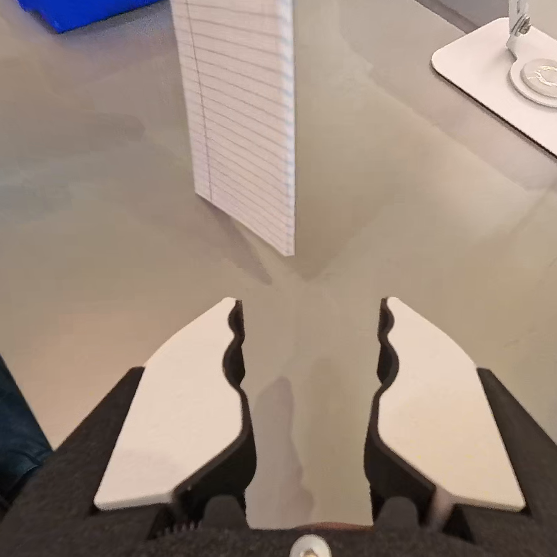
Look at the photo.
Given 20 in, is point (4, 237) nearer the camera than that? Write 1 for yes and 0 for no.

1

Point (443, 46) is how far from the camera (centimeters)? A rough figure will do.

roughly 42 cm

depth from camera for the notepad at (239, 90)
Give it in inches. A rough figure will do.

roughly 8 in

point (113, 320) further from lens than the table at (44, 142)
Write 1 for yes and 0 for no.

0

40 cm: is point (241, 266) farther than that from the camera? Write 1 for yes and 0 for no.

0

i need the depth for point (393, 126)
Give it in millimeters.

roughly 353 mm

